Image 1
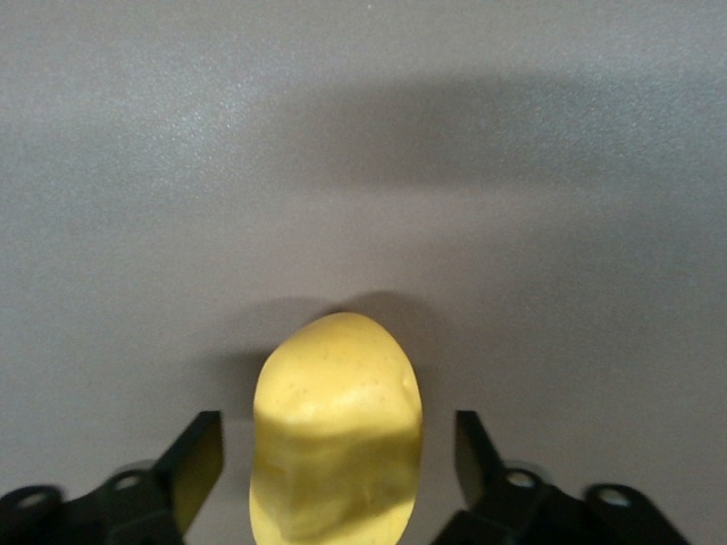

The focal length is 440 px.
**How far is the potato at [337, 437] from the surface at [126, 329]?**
about 8.8 centimeters

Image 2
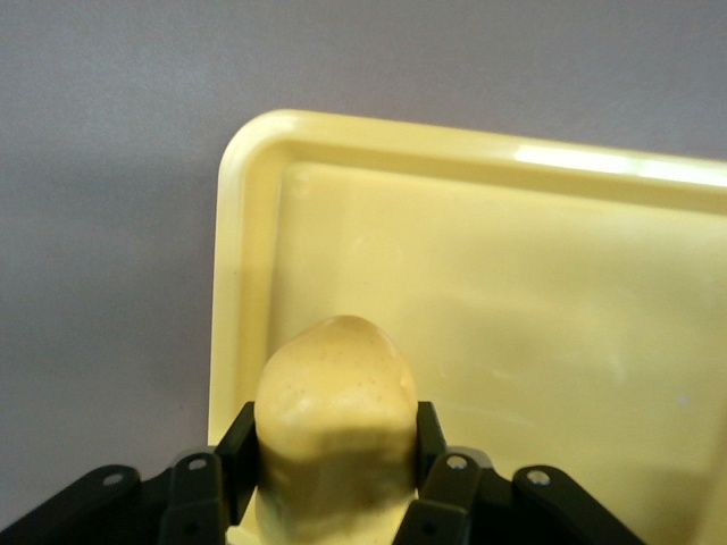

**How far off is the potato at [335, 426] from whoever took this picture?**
about 12.2 centimeters

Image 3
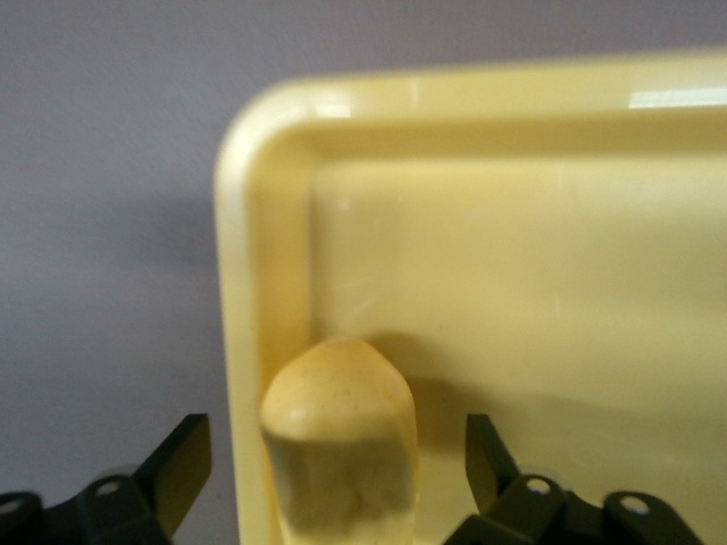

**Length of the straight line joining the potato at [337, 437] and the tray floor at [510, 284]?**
about 8.4 centimeters

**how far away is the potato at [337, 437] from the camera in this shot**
about 14.3 centimeters

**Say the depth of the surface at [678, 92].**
about 12.8 centimeters

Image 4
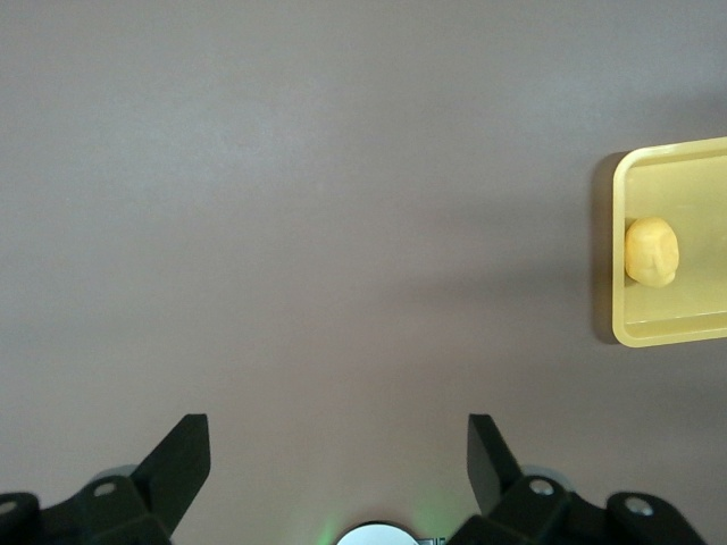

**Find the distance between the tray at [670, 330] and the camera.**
about 59.4 centimeters

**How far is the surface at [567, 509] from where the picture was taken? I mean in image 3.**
about 10.0 centimeters

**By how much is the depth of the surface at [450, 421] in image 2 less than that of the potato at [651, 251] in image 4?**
26.8 centimeters

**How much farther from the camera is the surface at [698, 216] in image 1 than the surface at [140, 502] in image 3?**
4.0 centimeters

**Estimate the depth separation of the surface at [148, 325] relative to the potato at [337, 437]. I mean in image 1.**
about 3.0 centimeters

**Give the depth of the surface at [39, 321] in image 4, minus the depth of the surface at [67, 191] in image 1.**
46.3 centimeters

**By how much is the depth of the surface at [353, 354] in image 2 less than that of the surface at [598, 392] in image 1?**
2.3 centimeters

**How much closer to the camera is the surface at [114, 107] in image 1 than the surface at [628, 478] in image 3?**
3.0 centimeters

